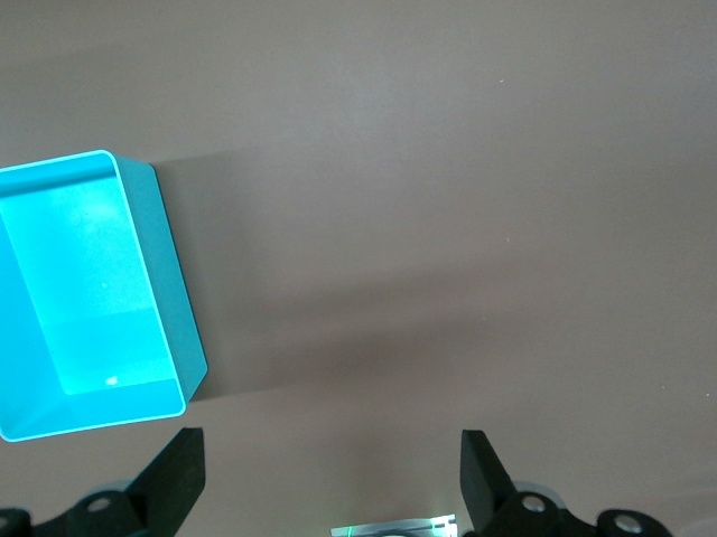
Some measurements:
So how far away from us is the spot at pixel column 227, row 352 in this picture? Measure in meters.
Maybe 0.616 m.
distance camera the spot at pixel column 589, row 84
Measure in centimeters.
It's 51.9 cm away.
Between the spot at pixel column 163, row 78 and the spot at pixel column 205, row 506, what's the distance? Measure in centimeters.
62.8 cm
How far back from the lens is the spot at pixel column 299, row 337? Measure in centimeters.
The depth is 60.8 cm.
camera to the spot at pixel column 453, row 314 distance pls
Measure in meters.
0.595 m from the camera.
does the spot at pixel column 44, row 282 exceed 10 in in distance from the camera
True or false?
True.
